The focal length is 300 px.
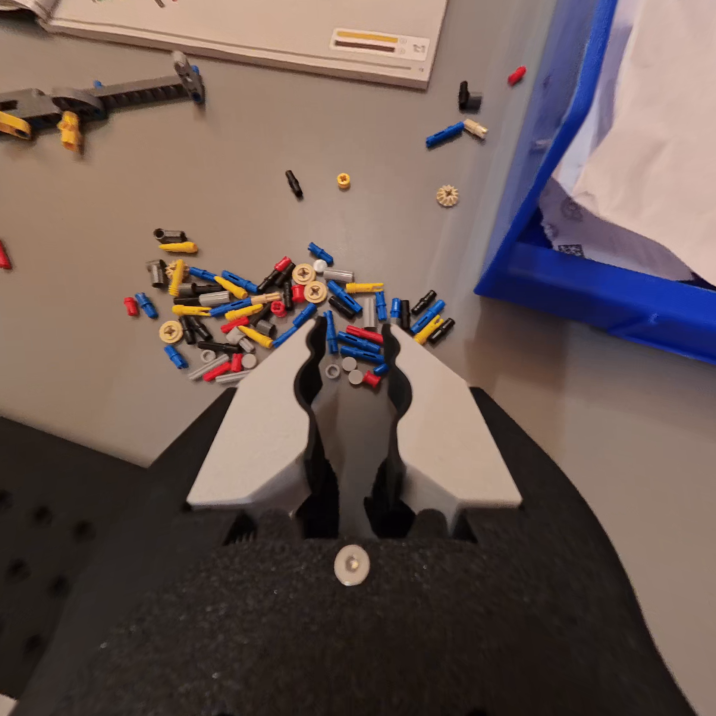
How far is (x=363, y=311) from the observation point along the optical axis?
0.554 feet

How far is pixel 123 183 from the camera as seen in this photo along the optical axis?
0.19 metres

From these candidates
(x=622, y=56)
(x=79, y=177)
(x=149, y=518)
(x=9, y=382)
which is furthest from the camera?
(x=79, y=177)

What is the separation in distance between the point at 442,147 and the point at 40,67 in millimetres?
280

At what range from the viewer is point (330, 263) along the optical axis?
17.2 cm

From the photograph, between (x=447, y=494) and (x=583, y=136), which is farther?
(x=583, y=136)

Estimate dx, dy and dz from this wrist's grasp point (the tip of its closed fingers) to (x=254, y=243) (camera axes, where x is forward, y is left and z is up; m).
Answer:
(0.026, 0.061, 0.053)

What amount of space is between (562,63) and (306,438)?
0.16 metres

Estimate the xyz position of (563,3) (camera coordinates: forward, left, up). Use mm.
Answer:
(165, -113, 194)

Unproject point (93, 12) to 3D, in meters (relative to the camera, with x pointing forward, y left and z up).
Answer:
(0.206, 0.181, 0.236)

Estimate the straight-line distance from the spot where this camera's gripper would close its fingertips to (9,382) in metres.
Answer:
0.20

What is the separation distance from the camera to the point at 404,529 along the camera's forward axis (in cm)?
14.8

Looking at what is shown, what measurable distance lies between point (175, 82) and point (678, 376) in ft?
1.11

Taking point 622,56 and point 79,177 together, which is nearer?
point 622,56

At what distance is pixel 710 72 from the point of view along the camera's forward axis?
0.404 feet

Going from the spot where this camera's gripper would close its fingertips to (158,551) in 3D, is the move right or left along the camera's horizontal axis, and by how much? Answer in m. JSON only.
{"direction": "left", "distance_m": 0.036}

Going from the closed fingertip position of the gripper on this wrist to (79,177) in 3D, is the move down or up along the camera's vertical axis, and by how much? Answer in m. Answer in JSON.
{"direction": "up", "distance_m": 0.099}

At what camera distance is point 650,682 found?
41 mm

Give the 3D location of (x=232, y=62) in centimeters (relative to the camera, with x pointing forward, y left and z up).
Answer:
(20.1, 8.4, 19.8)

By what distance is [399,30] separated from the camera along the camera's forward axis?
0.20 metres

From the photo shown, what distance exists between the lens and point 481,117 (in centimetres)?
18.6

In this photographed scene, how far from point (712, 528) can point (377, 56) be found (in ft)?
1.05

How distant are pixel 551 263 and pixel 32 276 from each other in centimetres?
27.7

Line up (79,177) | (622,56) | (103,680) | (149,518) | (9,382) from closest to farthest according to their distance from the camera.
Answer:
(103,680)
(149,518)
(622,56)
(9,382)
(79,177)

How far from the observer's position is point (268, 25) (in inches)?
7.89

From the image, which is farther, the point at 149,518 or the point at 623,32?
the point at 623,32

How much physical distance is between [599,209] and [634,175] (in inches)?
0.90
